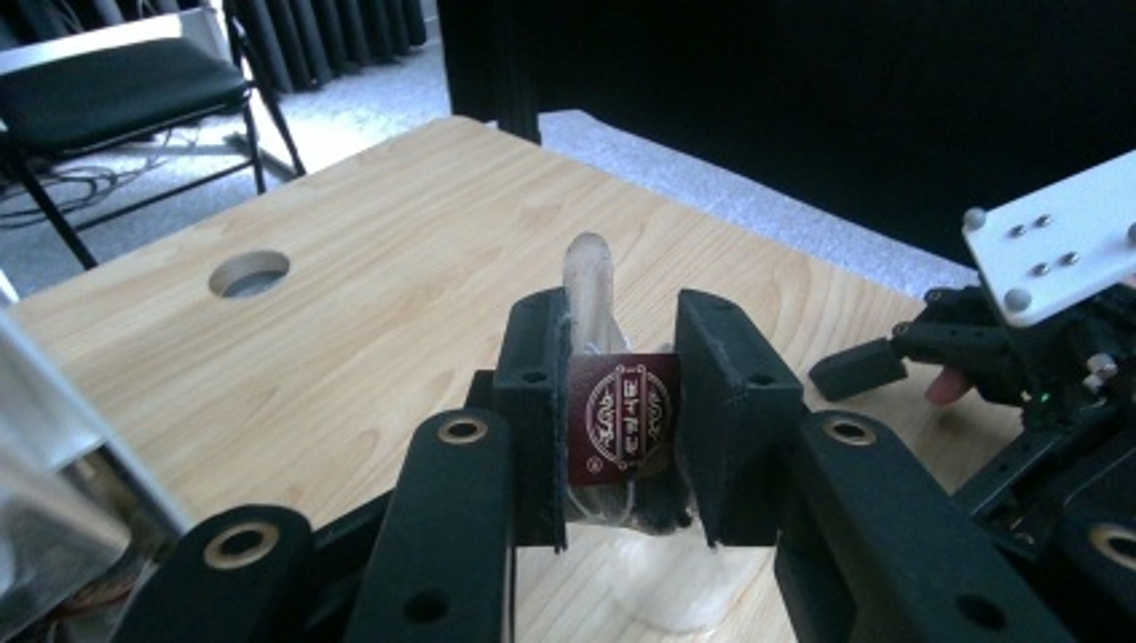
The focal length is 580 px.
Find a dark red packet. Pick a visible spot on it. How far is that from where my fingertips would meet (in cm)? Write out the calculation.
Where the fingertips would meet: at (617, 360), depth ≈ 11.4 cm
Dark red packet: at (620, 384), depth ≈ 9.5 cm
Forward = object depth - fingertip depth = 9.5 - 11.4 = -1.9 cm
Right of the fingertips ≈ -0.1 cm
Down from the fingertips ≈ 0.3 cm
Straight-line distance = sqrt(forward^2 + right^2 + down^2) = sqrt((-1.9)^2 + (-0.1)^2 + 0.3^2) = 1.9 cm
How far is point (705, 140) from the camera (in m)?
1.358
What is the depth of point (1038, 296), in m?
0.173
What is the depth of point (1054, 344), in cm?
20.0
